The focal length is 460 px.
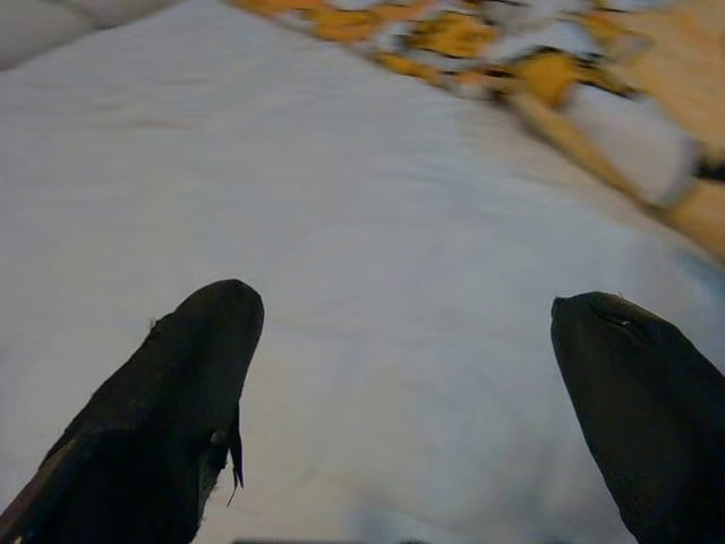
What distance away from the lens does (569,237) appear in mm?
330

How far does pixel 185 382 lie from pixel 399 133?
420mm

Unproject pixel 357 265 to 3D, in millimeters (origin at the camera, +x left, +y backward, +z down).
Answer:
(7, -337, -4)

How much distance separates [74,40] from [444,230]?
88.5cm

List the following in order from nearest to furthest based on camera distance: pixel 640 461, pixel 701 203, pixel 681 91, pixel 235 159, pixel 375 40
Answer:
pixel 640 461 → pixel 701 203 → pixel 681 91 → pixel 235 159 → pixel 375 40

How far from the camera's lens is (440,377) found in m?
0.271

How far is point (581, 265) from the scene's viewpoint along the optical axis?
0.313 meters

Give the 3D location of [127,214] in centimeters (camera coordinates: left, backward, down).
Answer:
(22.1, -42.6, -5.2)

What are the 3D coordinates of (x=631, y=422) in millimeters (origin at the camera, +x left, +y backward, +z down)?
(-42, -73, 24)

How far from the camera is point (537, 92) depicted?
0.388 meters

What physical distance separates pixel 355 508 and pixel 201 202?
301 mm

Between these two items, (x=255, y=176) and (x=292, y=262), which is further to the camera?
(x=255, y=176)

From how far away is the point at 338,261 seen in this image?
0.343m

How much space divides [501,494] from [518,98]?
32.9 centimetres

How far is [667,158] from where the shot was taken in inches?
12.66

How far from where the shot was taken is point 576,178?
371 mm

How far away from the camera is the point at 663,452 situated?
0.066m

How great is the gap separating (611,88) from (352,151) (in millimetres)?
222

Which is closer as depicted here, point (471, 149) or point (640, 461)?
point (640, 461)

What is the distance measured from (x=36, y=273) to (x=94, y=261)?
0.163 ft

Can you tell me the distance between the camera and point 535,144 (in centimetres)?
40.9

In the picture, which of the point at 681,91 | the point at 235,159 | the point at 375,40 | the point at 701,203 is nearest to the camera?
the point at 701,203

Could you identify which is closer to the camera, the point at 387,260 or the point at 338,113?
the point at 387,260
